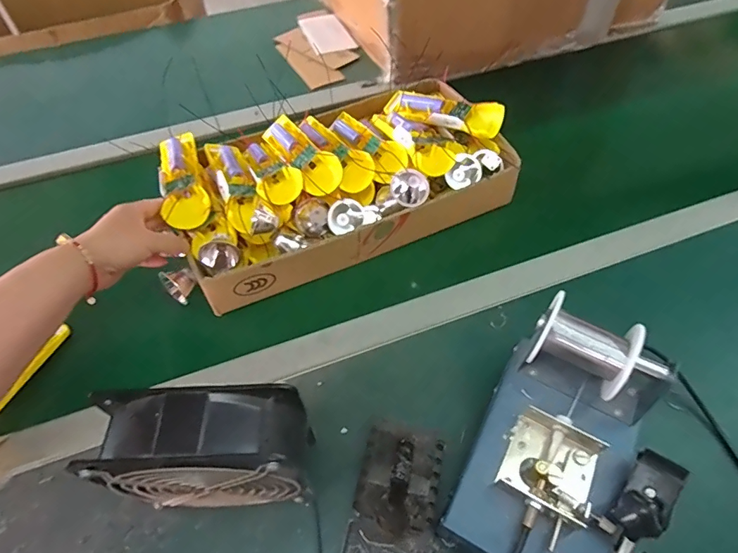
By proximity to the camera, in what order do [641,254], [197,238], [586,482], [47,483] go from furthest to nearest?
[641,254] → [197,238] → [47,483] → [586,482]

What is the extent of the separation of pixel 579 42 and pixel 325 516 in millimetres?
810

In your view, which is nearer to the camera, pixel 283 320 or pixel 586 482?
pixel 586 482

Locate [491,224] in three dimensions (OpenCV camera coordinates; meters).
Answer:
(0.169, -0.072, 0.634)

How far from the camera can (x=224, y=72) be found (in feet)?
3.073

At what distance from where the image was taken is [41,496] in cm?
39.2

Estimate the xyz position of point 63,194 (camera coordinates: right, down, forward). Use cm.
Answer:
(-43.9, -11.8, 65.6)

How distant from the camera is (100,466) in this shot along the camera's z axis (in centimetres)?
28.5

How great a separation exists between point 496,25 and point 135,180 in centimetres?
61.5

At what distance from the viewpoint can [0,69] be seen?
0.755m

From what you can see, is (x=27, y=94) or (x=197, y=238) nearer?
(x=197, y=238)

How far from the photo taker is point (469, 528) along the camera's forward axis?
33.6cm

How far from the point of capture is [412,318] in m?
0.507

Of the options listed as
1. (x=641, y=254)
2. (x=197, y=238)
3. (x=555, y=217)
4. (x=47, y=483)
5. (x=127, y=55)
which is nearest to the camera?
(x=47, y=483)

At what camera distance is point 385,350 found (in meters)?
0.491

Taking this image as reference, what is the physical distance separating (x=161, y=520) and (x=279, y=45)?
772mm

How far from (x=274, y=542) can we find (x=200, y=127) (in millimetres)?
578

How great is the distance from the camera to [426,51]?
2.337ft

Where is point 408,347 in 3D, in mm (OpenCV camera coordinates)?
(42, 76, 493)

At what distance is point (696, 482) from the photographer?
0.416 metres

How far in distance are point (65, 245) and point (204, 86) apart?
2.227ft

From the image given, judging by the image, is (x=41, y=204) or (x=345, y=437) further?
(x=41, y=204)

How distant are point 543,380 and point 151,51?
906 mm
